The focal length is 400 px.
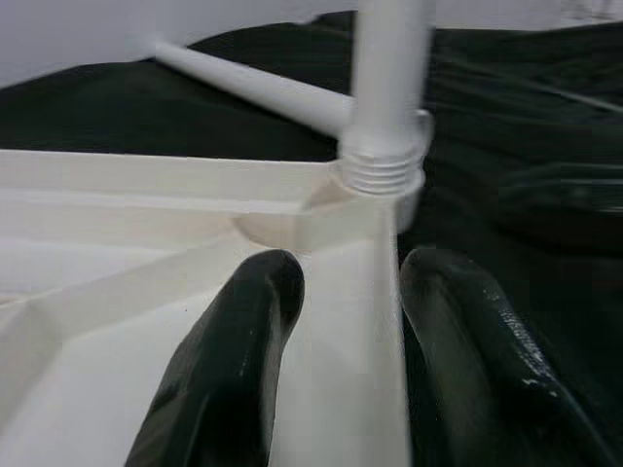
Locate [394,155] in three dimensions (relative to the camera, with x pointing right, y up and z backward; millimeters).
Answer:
(42, 40, -205)

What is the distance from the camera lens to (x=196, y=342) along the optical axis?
0.064 m

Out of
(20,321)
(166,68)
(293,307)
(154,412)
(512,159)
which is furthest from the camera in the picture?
(166,68)

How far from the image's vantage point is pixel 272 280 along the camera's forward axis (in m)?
0.079

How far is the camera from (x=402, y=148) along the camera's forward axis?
0.206m

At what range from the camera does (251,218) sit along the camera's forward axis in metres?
0.226

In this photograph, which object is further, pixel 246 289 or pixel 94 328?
pixel 94 328

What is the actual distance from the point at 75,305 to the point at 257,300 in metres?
0.157

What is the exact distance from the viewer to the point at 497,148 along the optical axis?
296 millimetres

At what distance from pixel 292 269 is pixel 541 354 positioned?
52 millimetres

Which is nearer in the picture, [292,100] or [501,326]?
[501,326]

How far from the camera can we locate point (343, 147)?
213 millimetres

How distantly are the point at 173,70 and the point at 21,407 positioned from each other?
0.396 m

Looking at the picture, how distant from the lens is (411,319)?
3.92 inches

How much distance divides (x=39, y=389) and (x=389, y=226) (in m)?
0.178

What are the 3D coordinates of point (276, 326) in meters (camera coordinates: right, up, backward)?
(-0.007, -0.017, -0.072)

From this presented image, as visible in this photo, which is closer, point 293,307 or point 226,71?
point 293,307

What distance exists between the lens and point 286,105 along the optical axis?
32.4 cm

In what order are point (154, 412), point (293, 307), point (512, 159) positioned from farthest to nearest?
point (512, 159) → point (293, 307) → point (154, 412)

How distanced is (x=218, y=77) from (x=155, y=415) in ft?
1.273

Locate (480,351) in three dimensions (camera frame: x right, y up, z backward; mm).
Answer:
(26, -18, -61)

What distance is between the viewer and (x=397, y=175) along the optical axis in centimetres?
20.7
